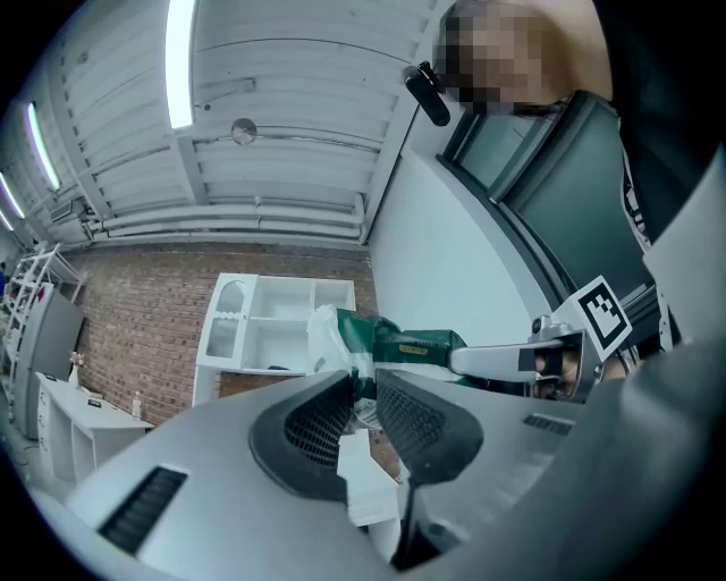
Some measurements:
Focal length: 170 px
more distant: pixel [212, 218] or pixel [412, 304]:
pixel [212, 218]
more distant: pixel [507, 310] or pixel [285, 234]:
pixel [285, 234]
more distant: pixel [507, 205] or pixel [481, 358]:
pixel [507, 205]
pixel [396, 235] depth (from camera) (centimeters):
129.0
